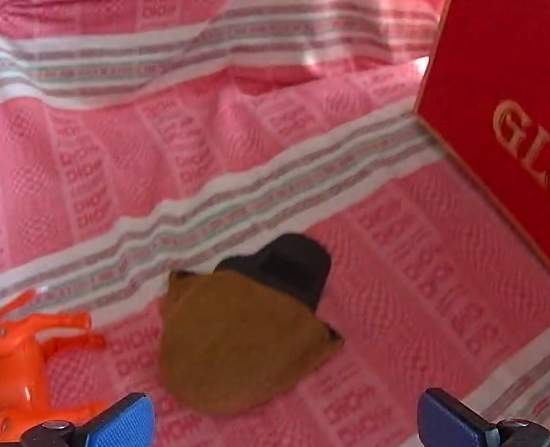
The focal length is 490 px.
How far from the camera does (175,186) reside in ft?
1.347

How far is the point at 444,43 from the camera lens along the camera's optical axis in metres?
0.362

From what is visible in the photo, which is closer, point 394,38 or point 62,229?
point 62,229

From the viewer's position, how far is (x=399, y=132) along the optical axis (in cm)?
44.0

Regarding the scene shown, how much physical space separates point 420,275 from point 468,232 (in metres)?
0.059

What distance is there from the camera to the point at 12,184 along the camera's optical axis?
0.403 m

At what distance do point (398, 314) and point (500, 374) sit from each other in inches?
3.29

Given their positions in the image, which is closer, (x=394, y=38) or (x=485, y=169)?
(x=485, y=169)

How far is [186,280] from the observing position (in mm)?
335

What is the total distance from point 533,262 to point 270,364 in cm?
22.1

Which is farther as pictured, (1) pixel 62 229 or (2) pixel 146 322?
(1) pixel 62 229

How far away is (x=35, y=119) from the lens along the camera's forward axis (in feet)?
1.374

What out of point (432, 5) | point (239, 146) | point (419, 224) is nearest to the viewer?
point (419, 224)

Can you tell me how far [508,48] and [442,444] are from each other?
293mm

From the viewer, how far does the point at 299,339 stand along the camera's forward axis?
0.990 ft

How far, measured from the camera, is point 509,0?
0.287m

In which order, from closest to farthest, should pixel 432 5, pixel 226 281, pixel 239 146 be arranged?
pixel 226 281 < pixel 239 146 < pixel 432 5

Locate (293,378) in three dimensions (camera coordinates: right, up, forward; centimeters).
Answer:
(1.1, -9.7, 29.9)

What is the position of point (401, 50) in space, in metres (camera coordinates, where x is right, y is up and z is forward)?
(0.142, 0.201, 0.529)

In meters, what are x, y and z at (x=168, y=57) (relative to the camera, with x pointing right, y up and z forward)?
(-0.107, 0.169, 0.472)

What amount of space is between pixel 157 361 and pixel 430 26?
47.4 centimetres

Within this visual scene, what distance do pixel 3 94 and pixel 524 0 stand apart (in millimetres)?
448

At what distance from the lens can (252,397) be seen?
0.934ft
